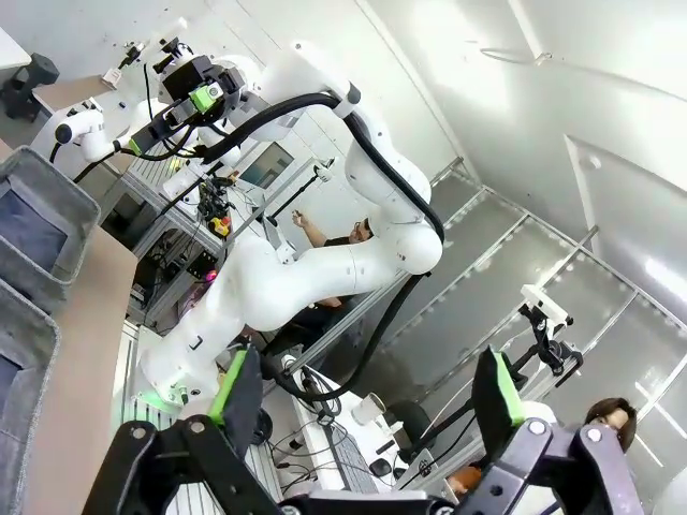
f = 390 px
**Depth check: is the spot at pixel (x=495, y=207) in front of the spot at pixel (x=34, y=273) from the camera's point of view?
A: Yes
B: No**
B

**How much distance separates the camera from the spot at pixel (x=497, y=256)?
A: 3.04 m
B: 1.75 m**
A

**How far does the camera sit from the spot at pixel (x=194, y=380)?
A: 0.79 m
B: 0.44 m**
A

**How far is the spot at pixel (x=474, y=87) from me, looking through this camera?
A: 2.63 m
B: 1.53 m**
A

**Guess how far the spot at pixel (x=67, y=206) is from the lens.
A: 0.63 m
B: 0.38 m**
A

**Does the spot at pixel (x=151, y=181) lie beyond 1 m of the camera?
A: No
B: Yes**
B

